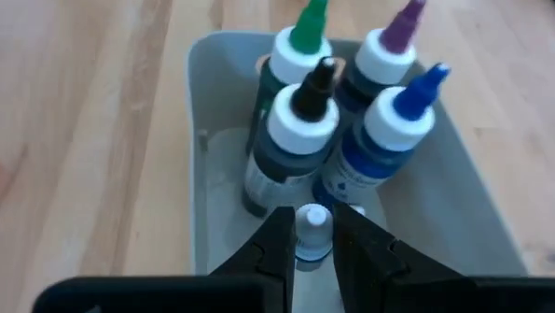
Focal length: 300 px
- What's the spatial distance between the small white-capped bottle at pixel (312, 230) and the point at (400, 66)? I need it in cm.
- 9.5 cm
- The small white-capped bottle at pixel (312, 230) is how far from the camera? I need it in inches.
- 3.7 in
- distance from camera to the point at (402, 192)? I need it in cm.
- 19.2 cm
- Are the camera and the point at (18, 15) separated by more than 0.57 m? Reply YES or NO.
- NO
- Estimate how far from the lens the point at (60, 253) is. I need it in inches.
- 6.5 in
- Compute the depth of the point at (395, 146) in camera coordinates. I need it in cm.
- 13.0 cm
